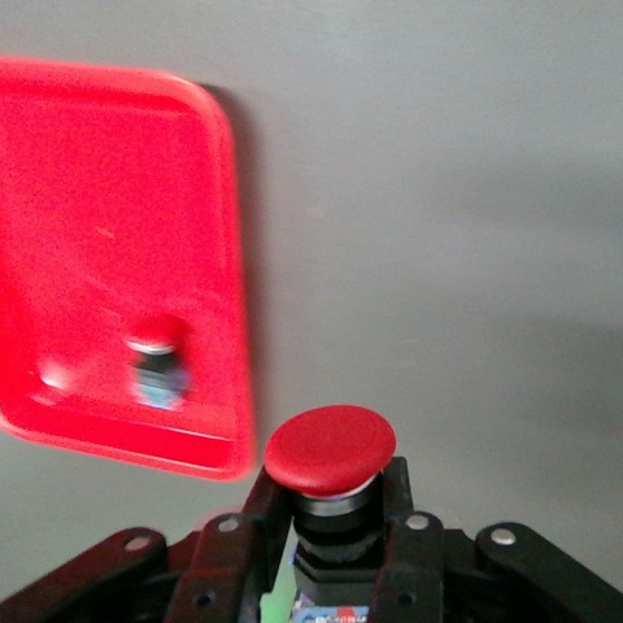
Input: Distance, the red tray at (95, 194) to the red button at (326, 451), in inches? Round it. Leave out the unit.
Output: 13
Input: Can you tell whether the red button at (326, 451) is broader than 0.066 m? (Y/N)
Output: N
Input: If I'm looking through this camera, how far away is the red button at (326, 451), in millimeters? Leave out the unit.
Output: 134
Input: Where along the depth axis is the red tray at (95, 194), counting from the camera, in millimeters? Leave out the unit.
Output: 371
